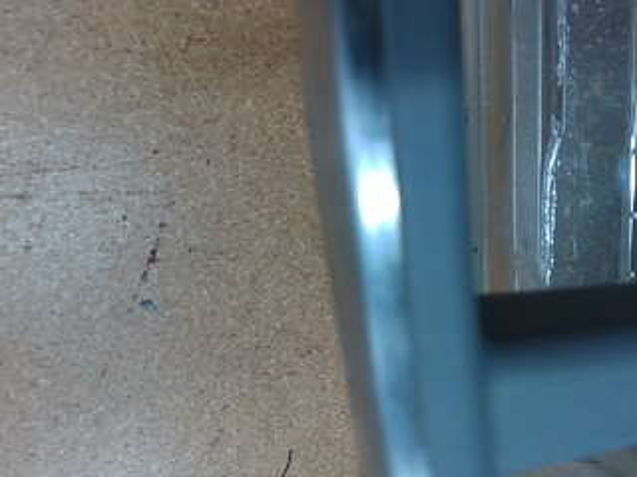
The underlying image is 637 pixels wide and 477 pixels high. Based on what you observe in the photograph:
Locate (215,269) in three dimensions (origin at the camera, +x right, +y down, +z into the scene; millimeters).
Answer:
(-50, 15, 273)

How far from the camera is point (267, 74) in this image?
260mm

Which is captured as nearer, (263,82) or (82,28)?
(82,28)

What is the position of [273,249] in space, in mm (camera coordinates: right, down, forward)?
(-25, 6, 280)

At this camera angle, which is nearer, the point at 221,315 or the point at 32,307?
the point at 32,307

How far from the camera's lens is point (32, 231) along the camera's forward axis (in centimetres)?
24.3

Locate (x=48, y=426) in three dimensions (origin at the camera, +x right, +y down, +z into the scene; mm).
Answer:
(-120, 82, 264)

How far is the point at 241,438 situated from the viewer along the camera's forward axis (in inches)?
11.76

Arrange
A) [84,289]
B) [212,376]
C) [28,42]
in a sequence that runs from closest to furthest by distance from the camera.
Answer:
1. [28,42]
2. [84,289]
3. [212,376]

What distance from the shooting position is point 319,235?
0.941 ft

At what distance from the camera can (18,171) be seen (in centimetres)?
23.6

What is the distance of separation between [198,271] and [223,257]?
0.042 feet

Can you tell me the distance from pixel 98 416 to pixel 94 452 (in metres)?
0.018

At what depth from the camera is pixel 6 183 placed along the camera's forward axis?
0.235 metres

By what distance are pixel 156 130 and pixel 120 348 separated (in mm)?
96

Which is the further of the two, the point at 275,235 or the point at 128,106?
the point at 275,235

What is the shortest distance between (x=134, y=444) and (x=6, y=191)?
12.5cm

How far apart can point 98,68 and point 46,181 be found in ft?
0.160

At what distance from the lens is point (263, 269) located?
0.922ft

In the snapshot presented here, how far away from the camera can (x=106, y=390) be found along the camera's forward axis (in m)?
0.269

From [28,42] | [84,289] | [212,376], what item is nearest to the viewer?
[28,42]

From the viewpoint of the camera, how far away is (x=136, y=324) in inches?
10.48
